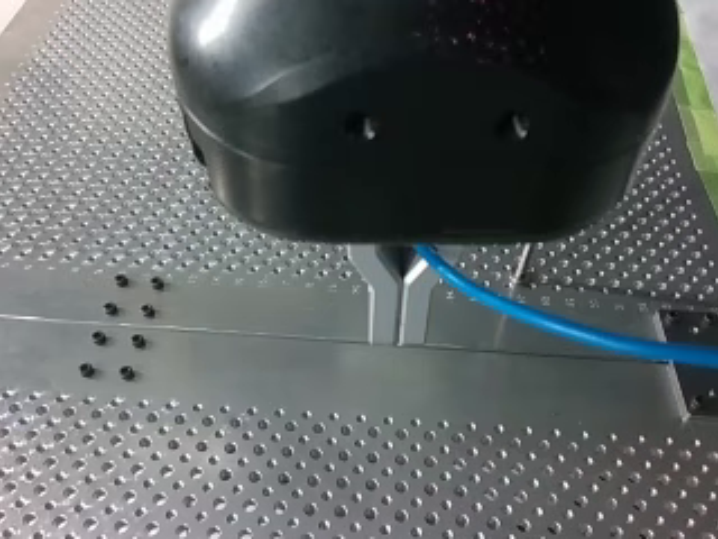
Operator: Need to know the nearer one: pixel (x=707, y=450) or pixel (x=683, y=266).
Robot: Pixel (x=707, y=450).
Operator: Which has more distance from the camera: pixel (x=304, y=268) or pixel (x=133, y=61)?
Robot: Pixel (x=133, y=61).
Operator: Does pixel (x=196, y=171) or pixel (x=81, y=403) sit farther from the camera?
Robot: Pixel (x=196, y=171).
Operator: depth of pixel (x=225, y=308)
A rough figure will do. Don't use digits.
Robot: Five hundred fifty-seven millimetres.
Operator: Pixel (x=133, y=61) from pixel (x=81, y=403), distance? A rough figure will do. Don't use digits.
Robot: Four hundred fifty-nine millimetres.
